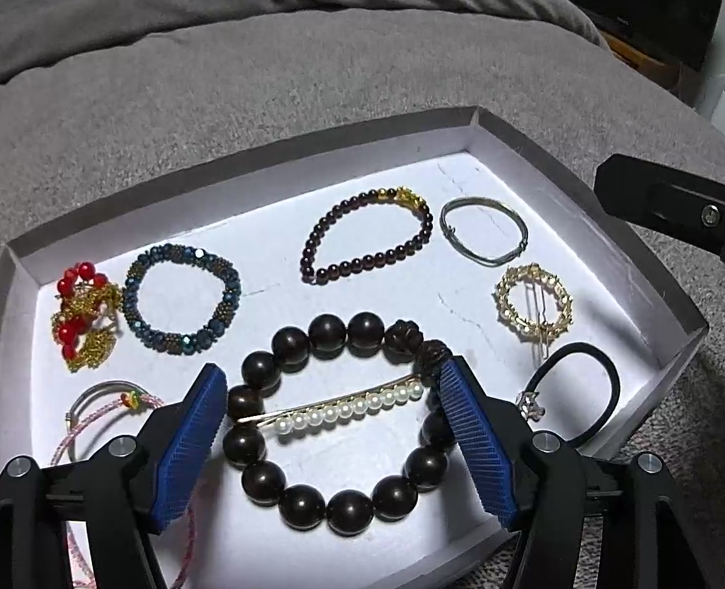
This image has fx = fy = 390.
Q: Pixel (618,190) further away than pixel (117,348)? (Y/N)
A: N
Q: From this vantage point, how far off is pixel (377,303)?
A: Approximately 6.6 inches
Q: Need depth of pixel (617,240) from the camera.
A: Approximately 6.6 inches
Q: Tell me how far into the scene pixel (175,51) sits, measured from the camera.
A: Approximately 14.6 inches
